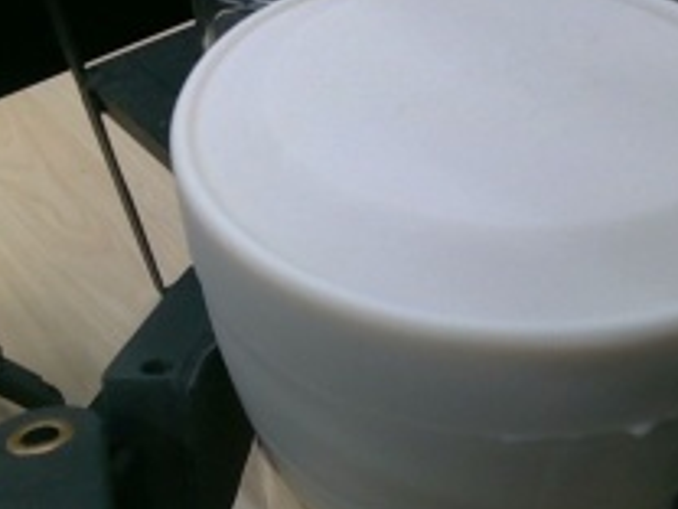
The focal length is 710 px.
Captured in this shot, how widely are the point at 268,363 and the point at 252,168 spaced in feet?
0.055

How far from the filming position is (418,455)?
0.059 meters

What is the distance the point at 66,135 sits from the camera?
0.536m

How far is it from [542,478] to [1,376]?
1.150 ft

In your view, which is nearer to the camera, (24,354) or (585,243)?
(585,243)

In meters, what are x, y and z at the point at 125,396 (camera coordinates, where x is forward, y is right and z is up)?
(0.075, -0.022, -0.015)

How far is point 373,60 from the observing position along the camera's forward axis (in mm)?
72

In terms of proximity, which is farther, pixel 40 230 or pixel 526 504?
pixel 40 230

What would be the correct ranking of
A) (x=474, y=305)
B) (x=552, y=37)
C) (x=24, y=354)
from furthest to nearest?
(x=24, y=354) > (x=552, y=37) > (x=474, y=305)

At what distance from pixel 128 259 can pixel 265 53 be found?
381mm

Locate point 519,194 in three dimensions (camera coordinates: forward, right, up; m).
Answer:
(0.058, 0.015, 0.005)

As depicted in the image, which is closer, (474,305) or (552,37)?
(474,305)

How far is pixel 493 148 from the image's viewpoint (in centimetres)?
6.3

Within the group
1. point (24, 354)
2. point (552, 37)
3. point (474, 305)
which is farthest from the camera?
point (24, 354)

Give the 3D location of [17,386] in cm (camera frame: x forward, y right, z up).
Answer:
(35.8, -15.5, -6.4)

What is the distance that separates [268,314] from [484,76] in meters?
0.032

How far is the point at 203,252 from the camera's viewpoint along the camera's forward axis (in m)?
0.062

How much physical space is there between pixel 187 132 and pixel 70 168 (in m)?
0.476

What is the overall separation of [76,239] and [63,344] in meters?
0.084

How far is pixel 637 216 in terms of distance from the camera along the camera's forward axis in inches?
2.21

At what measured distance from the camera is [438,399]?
2.12 inches

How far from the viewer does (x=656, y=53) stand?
0.071 meters

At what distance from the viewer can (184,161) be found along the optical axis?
63 mm
